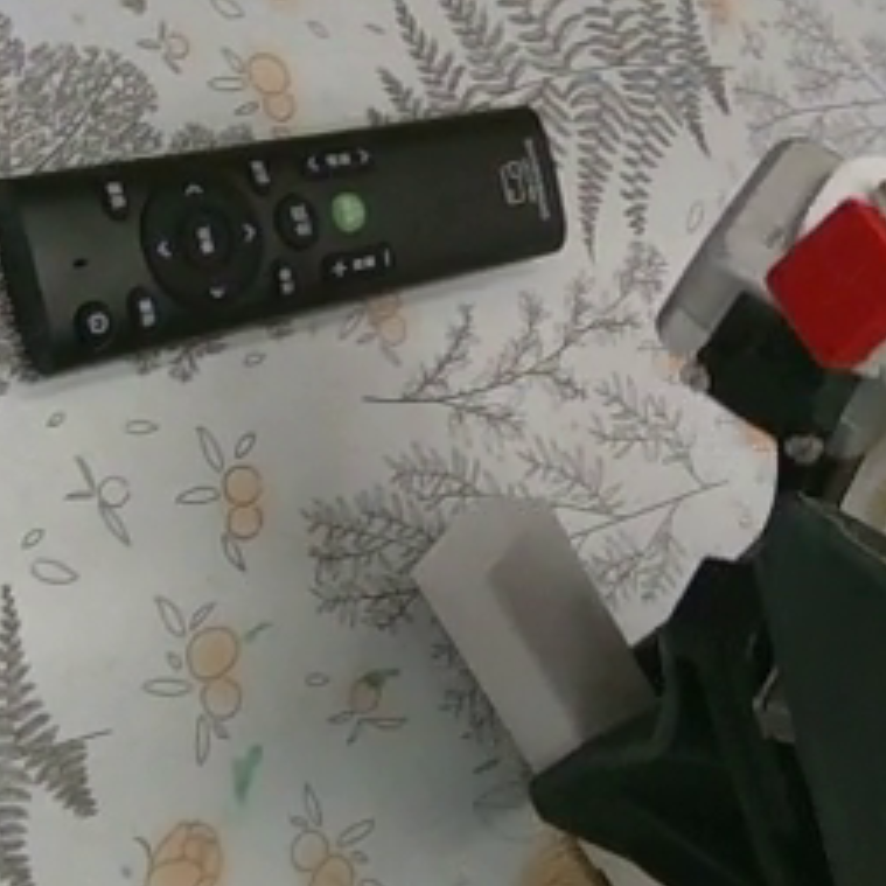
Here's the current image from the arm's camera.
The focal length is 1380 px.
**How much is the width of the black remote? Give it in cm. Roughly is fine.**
4 centimetres

